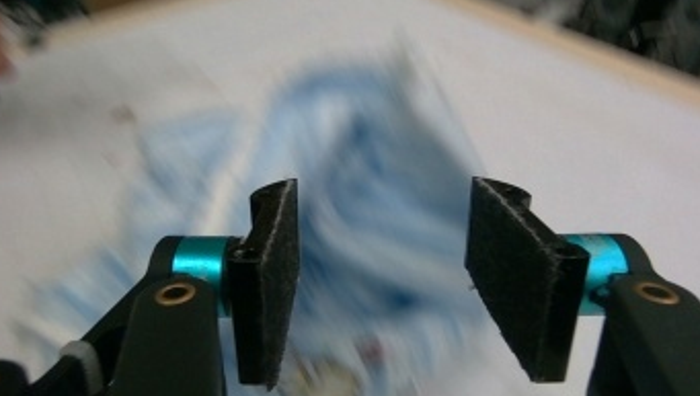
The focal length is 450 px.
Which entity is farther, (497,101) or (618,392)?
(497,101)

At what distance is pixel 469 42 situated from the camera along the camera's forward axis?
426mm

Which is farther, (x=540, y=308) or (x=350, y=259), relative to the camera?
(x=350, y=259)

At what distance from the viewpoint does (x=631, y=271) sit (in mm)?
74

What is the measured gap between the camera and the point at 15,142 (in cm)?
34.0

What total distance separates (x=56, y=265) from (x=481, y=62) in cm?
35.8

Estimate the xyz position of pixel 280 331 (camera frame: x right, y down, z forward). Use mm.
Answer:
(-13, 26, 85)

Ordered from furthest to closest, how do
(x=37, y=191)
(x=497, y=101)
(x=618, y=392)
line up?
(x=497, y=101) > (x=37, y=191) > (x=618, y=392)

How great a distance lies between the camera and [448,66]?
0.394 meters

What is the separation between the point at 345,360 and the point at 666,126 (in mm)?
284

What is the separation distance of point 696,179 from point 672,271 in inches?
3.36

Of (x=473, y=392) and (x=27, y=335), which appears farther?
(x=27, y=335)

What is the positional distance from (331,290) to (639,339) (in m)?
0.183

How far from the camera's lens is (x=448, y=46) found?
0.421 m

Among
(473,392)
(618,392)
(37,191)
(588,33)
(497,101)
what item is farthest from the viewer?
(588,33)

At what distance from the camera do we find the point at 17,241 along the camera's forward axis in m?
0.265

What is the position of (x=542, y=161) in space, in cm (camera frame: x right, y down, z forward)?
(12.8, -2.5, 30.0)

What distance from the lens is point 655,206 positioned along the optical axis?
267mm

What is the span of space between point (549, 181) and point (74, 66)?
43.7 cm

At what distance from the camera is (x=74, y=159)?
32.1 cm

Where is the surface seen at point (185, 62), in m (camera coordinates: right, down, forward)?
(-0.157, -0.130, 0.422)

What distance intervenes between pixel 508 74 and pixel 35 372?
0.381 m

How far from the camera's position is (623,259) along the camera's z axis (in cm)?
7.6
